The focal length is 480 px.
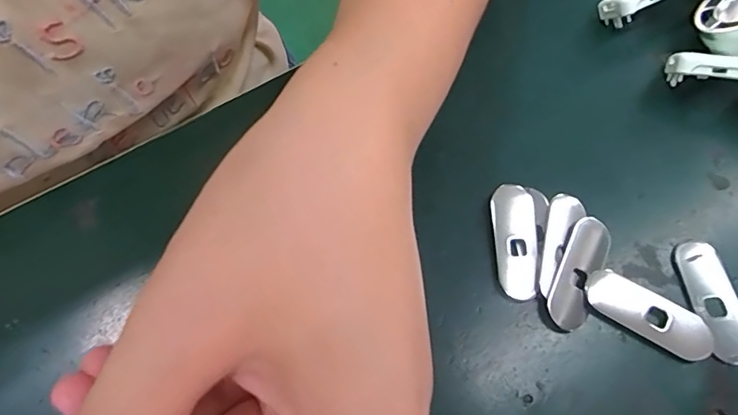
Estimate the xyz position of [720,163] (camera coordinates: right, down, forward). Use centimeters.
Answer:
(16.6, -2.1, 22.5)

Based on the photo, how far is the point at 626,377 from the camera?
18.8 cm

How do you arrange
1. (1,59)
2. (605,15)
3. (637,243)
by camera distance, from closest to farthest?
(1,59) → (637,243) → (605,15)

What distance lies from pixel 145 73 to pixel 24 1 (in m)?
0.053

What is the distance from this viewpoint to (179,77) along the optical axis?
0.779 feet

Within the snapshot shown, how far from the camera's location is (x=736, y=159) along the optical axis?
227mm

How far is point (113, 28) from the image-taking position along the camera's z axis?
191mm

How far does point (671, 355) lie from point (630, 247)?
4.6cm

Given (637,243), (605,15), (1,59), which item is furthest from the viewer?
(605,15)

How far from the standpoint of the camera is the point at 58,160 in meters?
0.235

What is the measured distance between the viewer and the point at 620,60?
251mm

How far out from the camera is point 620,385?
0.613ft

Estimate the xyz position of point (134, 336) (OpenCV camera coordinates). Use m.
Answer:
(-0.046, 0.025, 0.093)

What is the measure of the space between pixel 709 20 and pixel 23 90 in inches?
12.33

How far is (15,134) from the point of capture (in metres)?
0.205

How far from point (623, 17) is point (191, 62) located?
0.714 ft

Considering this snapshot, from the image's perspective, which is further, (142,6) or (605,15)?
(605,15)

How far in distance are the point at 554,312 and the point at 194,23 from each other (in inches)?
7.90

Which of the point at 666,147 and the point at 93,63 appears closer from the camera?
the point at 93,63

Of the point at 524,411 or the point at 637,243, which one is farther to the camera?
the point at 637,243

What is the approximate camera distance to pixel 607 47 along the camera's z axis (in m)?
0.257

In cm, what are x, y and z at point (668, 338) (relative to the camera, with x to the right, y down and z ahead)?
(11.9, 5.2, 19.0)
